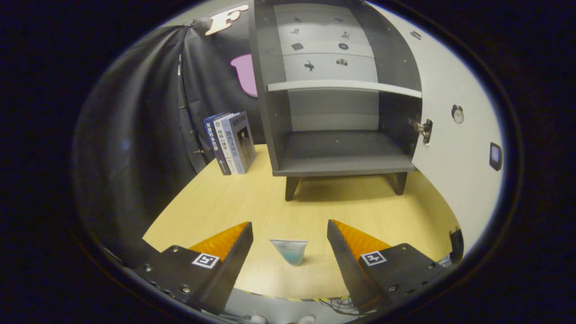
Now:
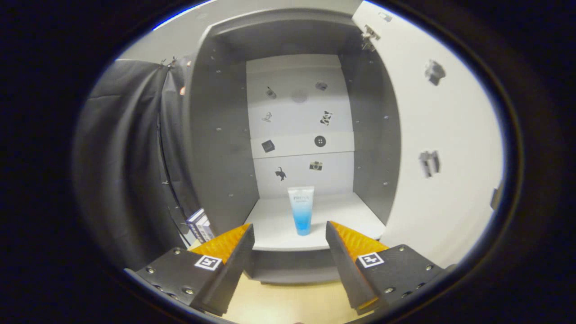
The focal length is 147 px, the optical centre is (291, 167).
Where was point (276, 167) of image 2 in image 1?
[305, 60]
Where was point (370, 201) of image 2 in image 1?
[396, 86]
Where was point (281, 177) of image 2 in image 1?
[310, 68]
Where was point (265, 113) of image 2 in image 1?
[293, 29]
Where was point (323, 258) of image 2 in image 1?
[360, 145]
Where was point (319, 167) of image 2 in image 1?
[345, 63]
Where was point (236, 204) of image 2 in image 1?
[273, 68]
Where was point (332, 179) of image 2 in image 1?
[357, 77]
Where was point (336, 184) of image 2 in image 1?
[361, 81]
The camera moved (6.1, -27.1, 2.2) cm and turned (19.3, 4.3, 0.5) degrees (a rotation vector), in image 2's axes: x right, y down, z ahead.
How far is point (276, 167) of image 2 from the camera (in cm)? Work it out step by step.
Same point in image 1: (305, 60)
Lens distortion: too large to triangulate
Depth by eye ≈ 49.0 cm
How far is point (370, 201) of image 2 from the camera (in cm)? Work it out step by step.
Same point in image 1: (396, 86)
Lens distortion: too large to triangulate
Depth by eye ≈ 35.4 cm
